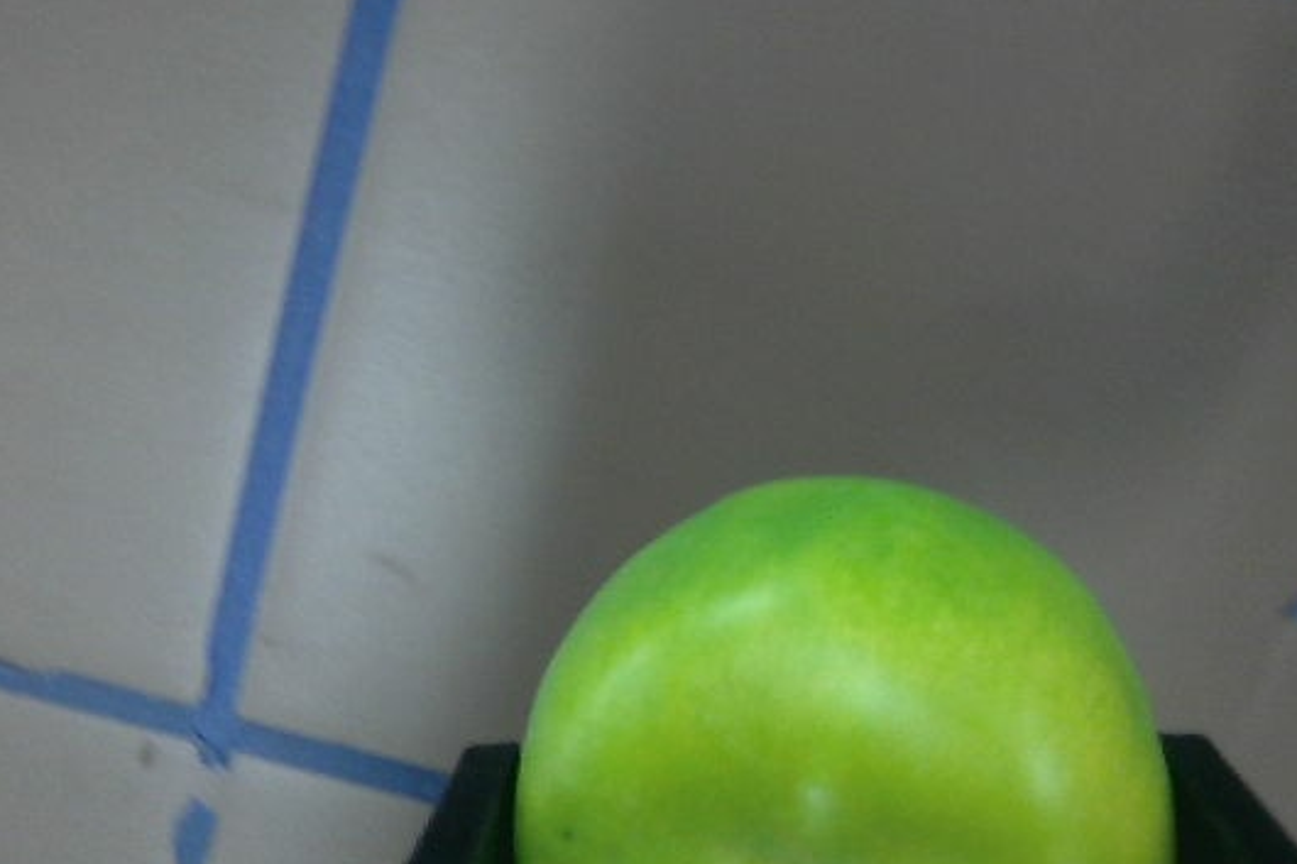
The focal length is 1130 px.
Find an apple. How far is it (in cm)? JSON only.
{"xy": [840, 723], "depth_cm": 12.7}
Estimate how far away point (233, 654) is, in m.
0.27
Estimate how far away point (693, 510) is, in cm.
25.8
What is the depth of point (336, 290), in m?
0.25
